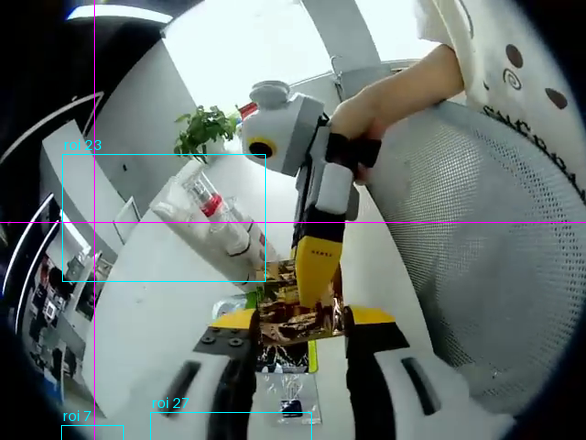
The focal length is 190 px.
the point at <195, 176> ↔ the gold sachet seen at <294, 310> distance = 0.200m
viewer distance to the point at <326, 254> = 0.122m
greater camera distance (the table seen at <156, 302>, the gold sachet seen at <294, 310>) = the table
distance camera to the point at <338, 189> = 0.124m
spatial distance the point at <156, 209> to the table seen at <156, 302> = 0.336m
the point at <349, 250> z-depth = 0.254m
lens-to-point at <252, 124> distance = 0.147m
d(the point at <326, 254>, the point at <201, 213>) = 0.151m
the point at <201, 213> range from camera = 0.199m
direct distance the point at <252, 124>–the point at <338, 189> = 0.092m
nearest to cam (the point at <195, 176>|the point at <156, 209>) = the point at <156, 209>
